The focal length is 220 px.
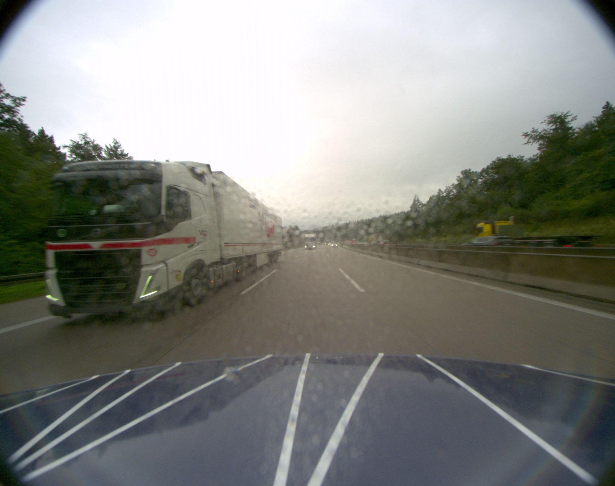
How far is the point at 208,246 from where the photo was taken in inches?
250

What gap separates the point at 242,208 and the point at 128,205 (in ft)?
12.5

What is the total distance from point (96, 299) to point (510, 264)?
1150 cm

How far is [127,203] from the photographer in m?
6.04

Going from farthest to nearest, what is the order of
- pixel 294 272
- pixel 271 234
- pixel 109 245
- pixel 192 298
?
pixel 271 234, pixel 294 272, pixel 192 298, pixel 109 245

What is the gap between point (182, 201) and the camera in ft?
15.7

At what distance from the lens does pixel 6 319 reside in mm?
5452

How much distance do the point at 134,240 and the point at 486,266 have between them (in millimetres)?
10982

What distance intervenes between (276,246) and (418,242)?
57.7m

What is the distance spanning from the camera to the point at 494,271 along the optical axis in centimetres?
793

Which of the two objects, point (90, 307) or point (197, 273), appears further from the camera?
point (197, 273)

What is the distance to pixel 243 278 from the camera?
940cm

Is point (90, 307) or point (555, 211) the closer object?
point (90, 307)

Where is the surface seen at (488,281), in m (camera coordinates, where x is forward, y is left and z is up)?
(8.03, -6.68, -1.32)

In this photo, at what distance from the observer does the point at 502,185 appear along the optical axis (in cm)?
6965

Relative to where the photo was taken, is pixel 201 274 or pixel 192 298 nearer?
pixel 192 298

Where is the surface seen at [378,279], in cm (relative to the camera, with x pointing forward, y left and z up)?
(970, -314, -152)

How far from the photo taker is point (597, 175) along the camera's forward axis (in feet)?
113

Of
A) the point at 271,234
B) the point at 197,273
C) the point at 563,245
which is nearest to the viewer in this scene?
the point at 197,273

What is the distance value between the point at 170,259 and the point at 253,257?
6790 mm

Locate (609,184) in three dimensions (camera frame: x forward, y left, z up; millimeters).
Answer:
(35203, -48969, 9851)

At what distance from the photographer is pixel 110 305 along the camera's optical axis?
13.9 feet

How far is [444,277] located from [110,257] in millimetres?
11666
